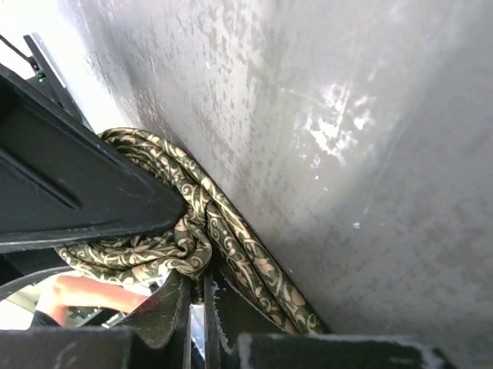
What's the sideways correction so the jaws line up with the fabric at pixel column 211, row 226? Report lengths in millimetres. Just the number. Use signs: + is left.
-5

